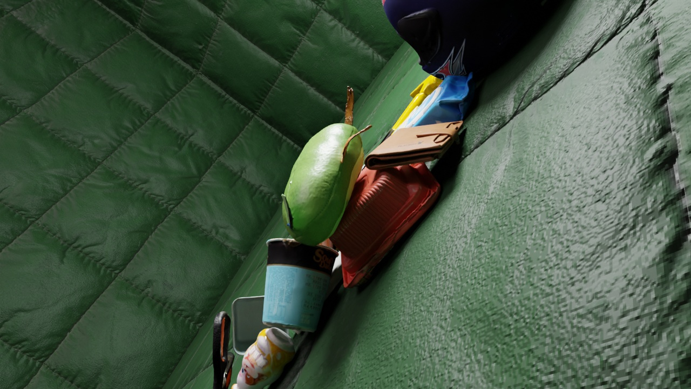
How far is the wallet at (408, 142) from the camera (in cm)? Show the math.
Edges: (365, 165), (462, 121)
True size across the view: about 14.5 cm
Size in pixels = sqrt((462 - 365)^2 + (165 - 121)^2) = 107 px
Focal length: about 500 px
Depth = focal length * true size / size in pixels = 500 * 14.5 / 107 = 67.8 cm
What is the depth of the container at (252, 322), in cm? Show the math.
Edges: (238, 297), (242, 355)
True size across the view: about 9.8 cm
Size in pixels = sqrt((242 - 238)^2 + (355 - 297)^2) = 58 px
Depth = focal length * true size / size in pixels = 500 * 9.8 / 58 = 84.5 cm
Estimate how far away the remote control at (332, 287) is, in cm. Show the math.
Edges: (341, 256), (297, 335)
True size across the view: about 14.3 cm
Size in pixels = sqrt((341 - 297)^2 + (335 - 256)^2) = 90 px
Depth = focal length * true size / size in pixels = 500 * 14.3 / 90 = 79.4 cm
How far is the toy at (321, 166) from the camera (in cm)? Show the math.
Edges: (352, 90), (293, 238)
True size across the view: about 21.7 cm
Size in pixels = sqrt((352 - 293)^2 + (238 - 90)^2) = 159 px
Depth = focal length * true size / size in pixels = 500 * 21.7 / 159 = 68.2 cm
